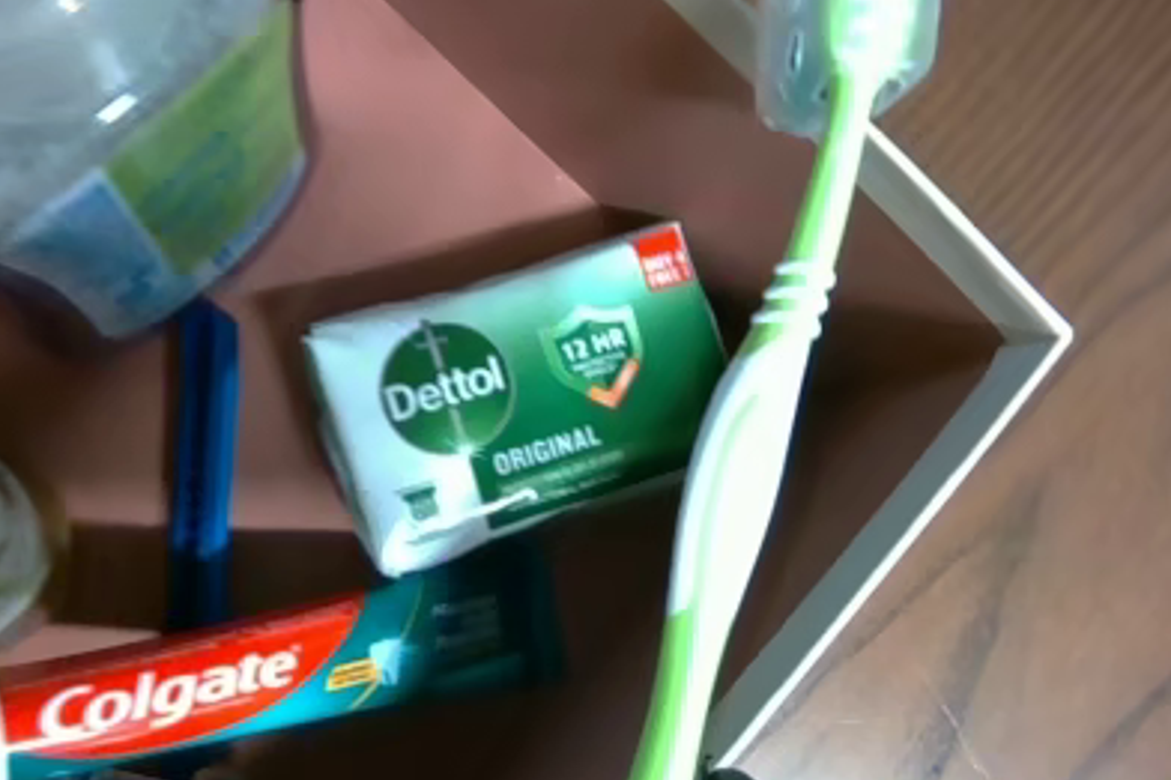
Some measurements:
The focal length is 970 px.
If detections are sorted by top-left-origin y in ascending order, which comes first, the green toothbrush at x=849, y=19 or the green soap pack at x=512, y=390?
The green toothbrush.
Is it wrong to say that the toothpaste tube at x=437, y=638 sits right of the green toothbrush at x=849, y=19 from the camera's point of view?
Yes.
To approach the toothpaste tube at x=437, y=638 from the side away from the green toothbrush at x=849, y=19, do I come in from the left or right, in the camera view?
Left.
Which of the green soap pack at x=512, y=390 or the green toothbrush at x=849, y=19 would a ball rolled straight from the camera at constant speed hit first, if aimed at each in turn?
The green toothbrush.
